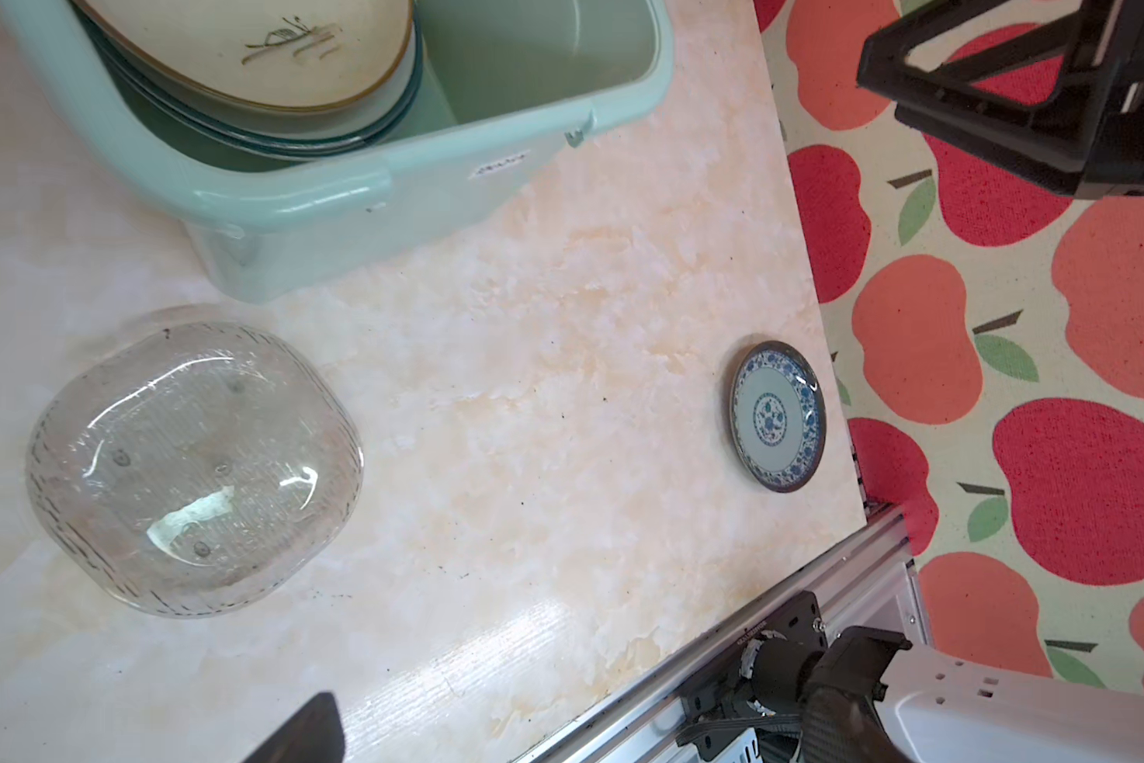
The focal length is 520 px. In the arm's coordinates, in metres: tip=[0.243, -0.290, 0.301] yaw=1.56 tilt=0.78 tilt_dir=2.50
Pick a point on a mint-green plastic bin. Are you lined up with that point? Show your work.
Mint-green plastic bin: pixel (549, 42)
Going straight down, the gripper lands at: (347, 559)
Gap right in the picture ≈ 0.081 m
Gap up in the picture ≈ 0.294 m
Picture right, in the arm's axes = (cos(yaw), sin(yaw)) = (cos(1.56), sin(1.56)) = (0.011, 1.000)
Picture up, in the arm's axes = (-sin(yaw), cos(yaw)) = (-1.000, 0.011)
Move = gap right * picture right + gap up * picture up = 0.081 * (0.011, 1.000) + 0.294 * (-1.000, 0.011) = (-0.293, 0.084) m
New position = tip + move = (0.243, -0.290) + (-0.293, 0.084) = (-0.050, -0.206) m
Distance to move = sqrt((-0.293)^2 + 0.084^2) = 0.305 m
Lined up (within 0.02 m)? 0.305 >= 0.02, so no
